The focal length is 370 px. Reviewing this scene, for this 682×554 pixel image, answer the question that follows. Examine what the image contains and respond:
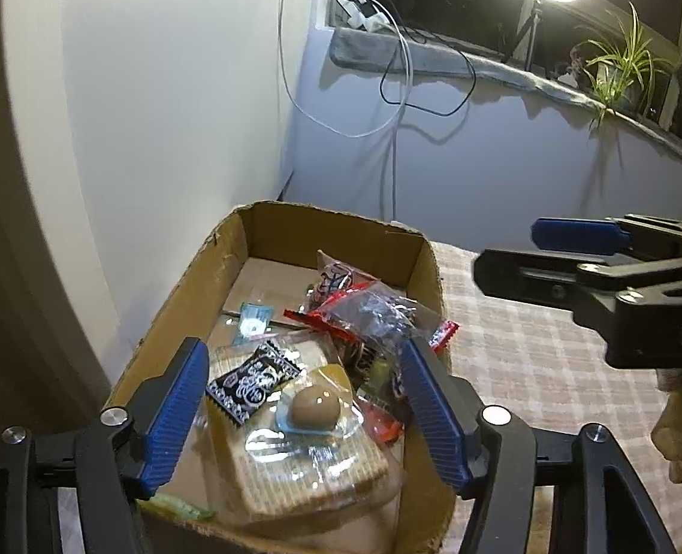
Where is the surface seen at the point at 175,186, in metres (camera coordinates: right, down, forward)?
(-0.137, -0.074, 0.277)

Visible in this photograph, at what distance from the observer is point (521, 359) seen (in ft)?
0.993

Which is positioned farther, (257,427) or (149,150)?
(149,150)

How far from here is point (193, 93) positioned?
0.261 meters

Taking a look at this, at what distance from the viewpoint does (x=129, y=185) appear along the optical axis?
208mm

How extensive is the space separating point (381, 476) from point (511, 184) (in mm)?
748

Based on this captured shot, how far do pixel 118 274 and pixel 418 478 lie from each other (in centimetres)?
22.9

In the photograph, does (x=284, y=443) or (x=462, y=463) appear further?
(x=284, y=443)

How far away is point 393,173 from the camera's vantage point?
78.0 cm

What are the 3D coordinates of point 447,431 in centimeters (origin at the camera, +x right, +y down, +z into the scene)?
(2.5, 3.6, 7.8)

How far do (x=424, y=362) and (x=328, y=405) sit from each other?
0.093 metres

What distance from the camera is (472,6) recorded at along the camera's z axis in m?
1.082

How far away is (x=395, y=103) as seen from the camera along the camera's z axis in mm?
683

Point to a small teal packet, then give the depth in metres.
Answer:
(253, 320), 0.278 metres

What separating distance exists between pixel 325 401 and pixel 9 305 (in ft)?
0.739

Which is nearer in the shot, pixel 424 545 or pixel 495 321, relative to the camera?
pixel 424 545

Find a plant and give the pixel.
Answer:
(618, 66)

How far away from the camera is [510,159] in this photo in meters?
0.719

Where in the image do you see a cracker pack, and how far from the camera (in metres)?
[313, 473], 0.168 metres

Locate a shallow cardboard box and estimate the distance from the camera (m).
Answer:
(424, 263), 0.305 m

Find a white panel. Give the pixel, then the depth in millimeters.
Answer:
(169, 90), 222 millimeters

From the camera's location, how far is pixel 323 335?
0.800ft

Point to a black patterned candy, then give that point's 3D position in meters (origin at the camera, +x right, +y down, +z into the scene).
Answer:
[253, 380], at (-0.045, 0.055, 0.185)
